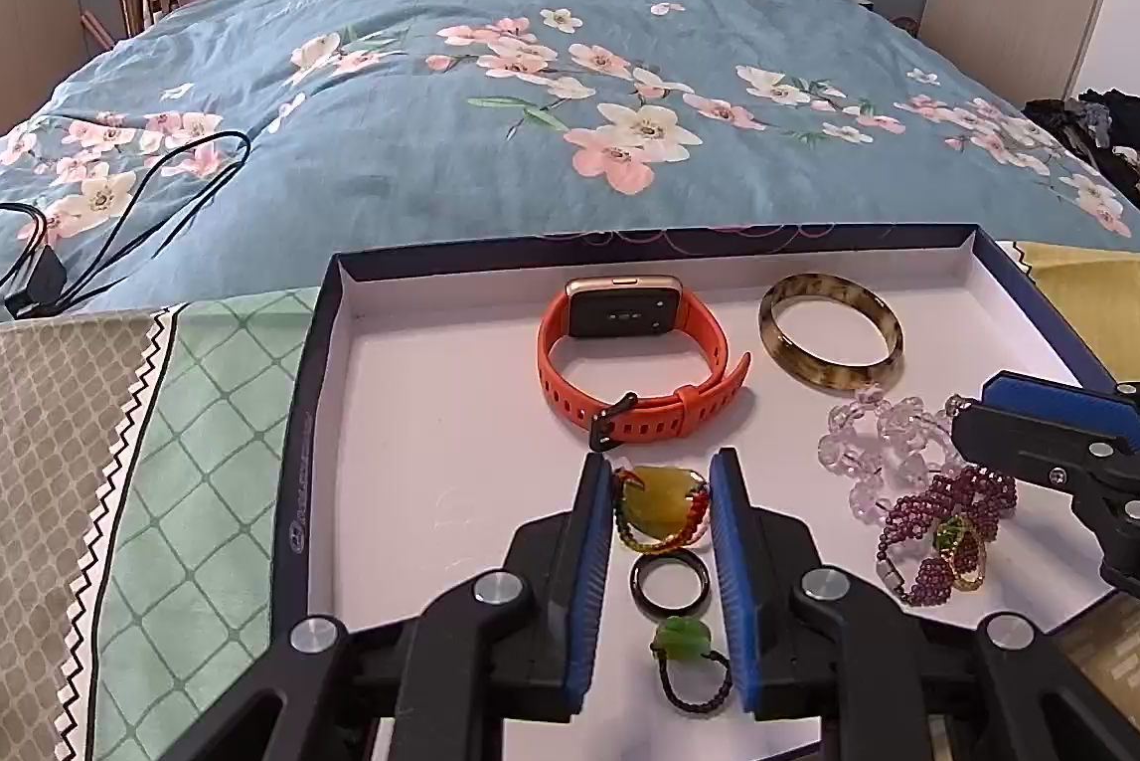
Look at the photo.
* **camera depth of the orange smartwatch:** 22 centimeters
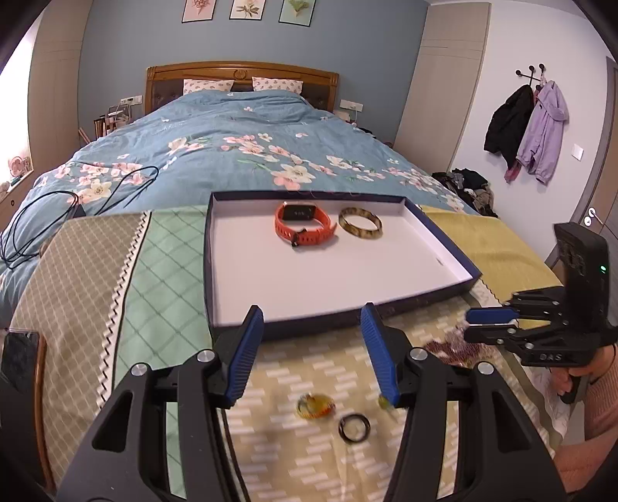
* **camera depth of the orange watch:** 29 centimeters
